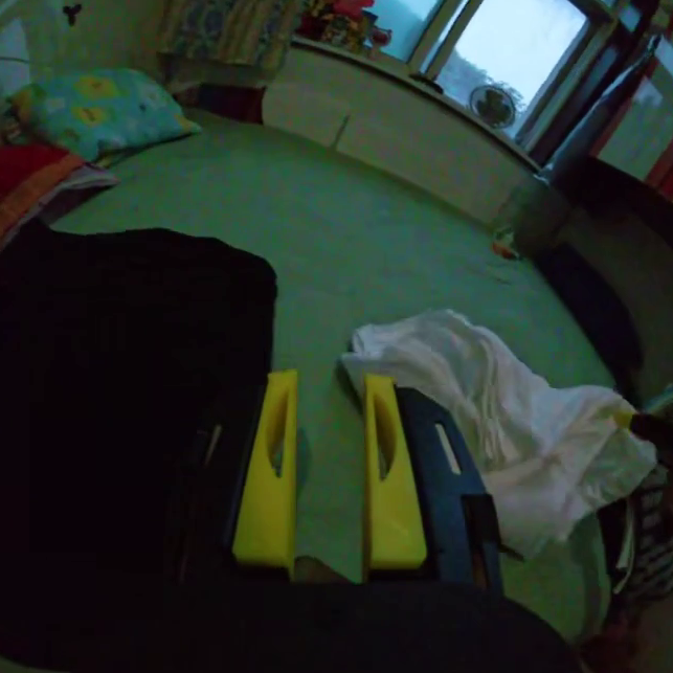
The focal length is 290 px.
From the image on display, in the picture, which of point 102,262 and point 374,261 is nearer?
point 102,262

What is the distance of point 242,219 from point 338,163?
3.305 ft

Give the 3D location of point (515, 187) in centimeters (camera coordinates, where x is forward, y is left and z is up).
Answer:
(183.9, -129.0, 115.5)

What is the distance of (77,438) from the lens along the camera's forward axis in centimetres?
19.4

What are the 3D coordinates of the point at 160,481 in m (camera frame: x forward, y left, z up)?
(0.217, 0.163, -0.125)

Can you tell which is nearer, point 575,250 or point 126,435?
point 126,435

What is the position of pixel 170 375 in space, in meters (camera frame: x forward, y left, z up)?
(0.274, 0.171, -0.034)

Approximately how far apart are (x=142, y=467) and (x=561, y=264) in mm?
2411

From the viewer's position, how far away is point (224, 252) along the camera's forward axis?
393 millimetres

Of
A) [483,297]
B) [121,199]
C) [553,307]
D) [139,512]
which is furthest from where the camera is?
[553,307]

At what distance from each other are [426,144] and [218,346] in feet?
6.55

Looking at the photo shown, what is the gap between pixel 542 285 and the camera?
1573 millimetres

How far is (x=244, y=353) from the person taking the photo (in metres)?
0.35

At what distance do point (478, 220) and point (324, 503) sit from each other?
223.9 centimetres

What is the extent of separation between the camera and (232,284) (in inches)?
15.03

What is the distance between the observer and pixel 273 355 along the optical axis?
423 mm

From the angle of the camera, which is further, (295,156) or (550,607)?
(295,156)

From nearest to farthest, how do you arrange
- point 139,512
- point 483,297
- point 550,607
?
point 139,512, point 550,607, point 483,297

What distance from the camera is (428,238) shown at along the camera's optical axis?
1.12 meters

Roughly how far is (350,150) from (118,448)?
78.35 inches

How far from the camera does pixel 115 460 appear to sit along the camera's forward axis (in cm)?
20.4

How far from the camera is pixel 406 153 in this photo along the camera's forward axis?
5.660ft

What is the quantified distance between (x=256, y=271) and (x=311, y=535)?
35.9cm
